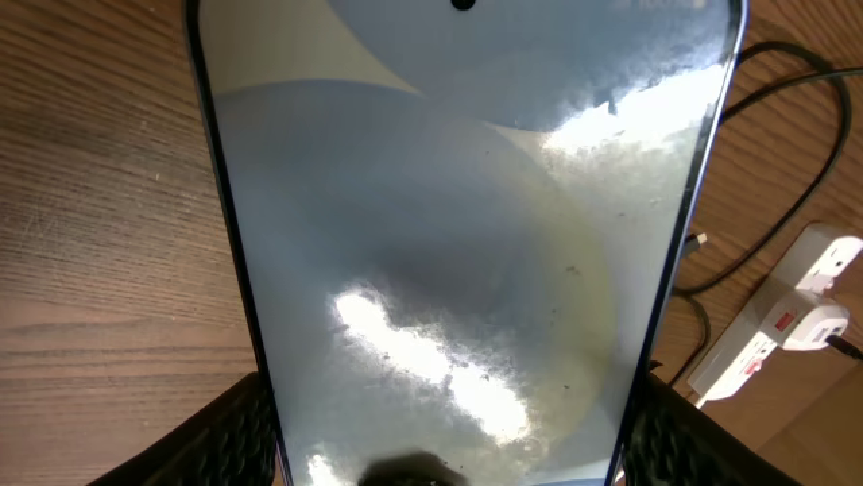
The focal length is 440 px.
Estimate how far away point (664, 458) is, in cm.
8.0
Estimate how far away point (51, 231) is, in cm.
18.5
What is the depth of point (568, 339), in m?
0.081
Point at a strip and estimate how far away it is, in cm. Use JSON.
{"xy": [736, 354], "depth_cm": 43.0}
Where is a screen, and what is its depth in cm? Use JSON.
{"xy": [459, 243], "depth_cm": 7.3}
